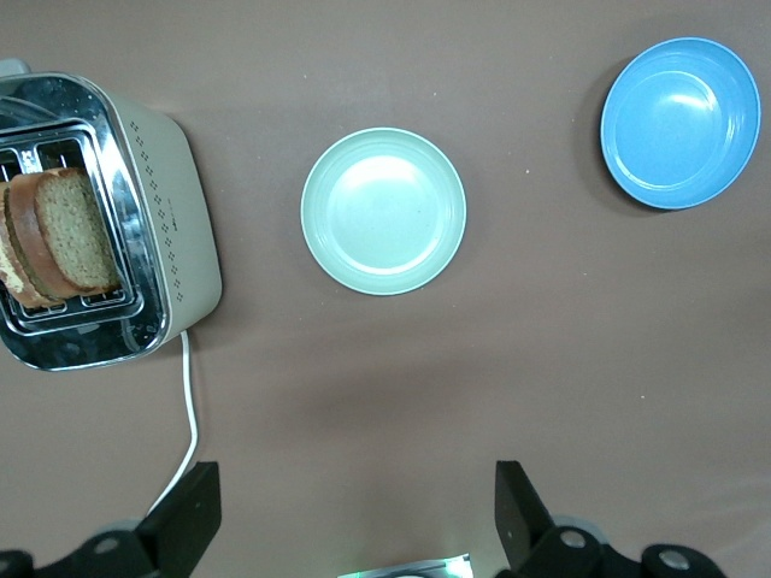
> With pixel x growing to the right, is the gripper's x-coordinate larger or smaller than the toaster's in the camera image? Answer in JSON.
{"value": "larger"}
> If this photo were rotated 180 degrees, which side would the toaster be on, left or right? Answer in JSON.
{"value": "right"}
